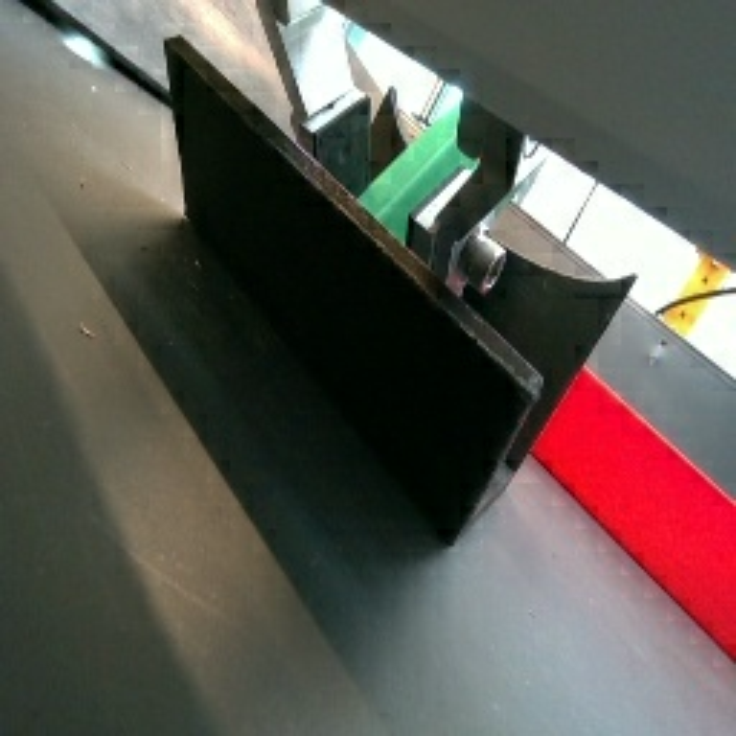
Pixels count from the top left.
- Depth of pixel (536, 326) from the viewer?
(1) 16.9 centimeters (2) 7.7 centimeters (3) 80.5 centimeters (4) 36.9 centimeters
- 1
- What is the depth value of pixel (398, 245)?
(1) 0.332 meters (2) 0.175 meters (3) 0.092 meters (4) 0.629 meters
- 3
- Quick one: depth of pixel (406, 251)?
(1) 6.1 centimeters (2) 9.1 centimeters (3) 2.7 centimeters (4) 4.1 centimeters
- 2
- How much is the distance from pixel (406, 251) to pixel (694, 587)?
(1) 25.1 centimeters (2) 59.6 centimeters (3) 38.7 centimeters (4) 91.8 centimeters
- 1
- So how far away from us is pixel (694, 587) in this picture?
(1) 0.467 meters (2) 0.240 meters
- 2
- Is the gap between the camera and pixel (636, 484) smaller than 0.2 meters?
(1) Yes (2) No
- 2
